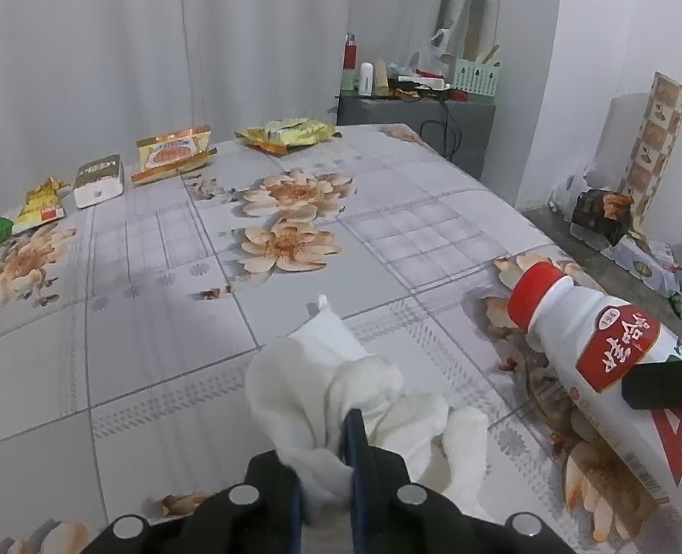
Operator: What's the camera depth reading for the tissue at column 365, row 382?
A) 21 cm
B) 7 cm
C) 12 cm
D) 36 cm
Robot: C
Operator: Which one's further back, the surface at column 229, row 522 or the surface at column 40, row 415?
A) the surface at column 40, row 415
B) the surface at column 229, row 522
Robot: A
Operator: Quick one: the counter at column 139, row 350 or the surface at column 44, row 285, which is farther out from the camera?
A) the surface at column 44, row 285
B) the counter at column 139, row 350
Robot: A
Operator: In this image, which is closer: the surface at column 108, row 355 or the surface at column 99, row 310?
A) the surface at column 108, row 355
B) the surface at column 99, row 310
Robot: A
Operator: The surface at column 226, row 236 closer than 20 cm to the lens?
A) No
B) Yes
Robot: A
Operator: Find the distance between the surface at column 455, row 402 and the camera.
A) 37 cm
B) 177 cm
C) 17 cm
D) 81 cm
Robot: C
